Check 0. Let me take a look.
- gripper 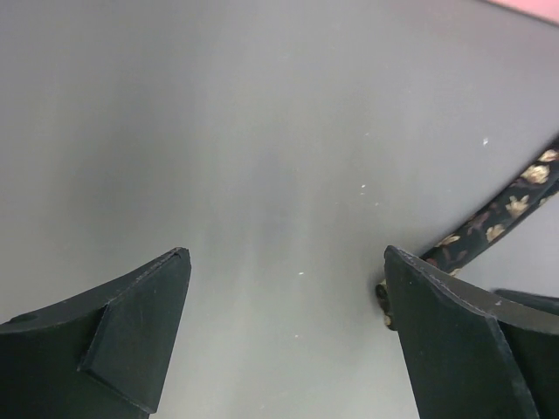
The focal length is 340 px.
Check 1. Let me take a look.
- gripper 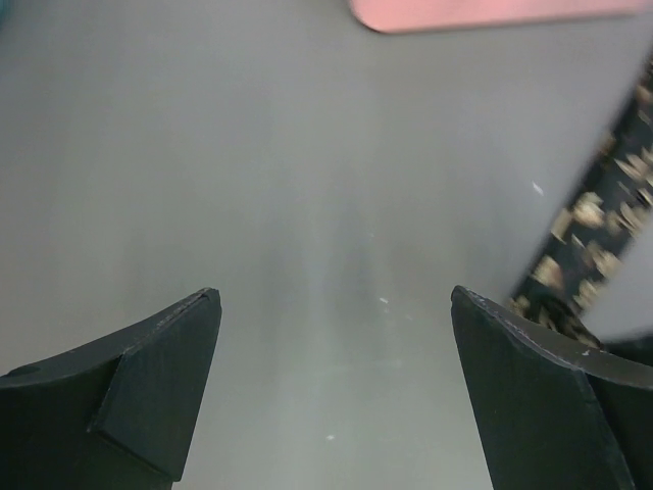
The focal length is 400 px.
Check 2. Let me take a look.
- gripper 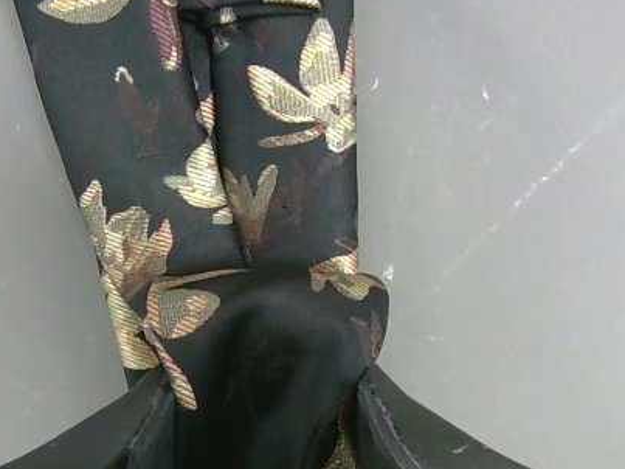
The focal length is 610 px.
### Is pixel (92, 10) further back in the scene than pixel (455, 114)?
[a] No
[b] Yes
[a]

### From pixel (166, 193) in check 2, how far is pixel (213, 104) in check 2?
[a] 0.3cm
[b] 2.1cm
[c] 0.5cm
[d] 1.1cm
[b]

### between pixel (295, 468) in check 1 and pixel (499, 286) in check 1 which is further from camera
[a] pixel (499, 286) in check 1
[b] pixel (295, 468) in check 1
[a]

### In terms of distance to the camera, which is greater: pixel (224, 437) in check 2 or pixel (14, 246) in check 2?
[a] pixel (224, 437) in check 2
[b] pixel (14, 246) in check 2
[b]

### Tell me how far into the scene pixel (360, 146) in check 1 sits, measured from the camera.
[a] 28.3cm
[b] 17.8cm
[a]

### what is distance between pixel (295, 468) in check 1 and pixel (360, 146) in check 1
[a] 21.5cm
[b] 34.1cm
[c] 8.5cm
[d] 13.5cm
[a]

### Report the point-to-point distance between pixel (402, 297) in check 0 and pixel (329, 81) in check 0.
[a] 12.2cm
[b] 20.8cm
[b]

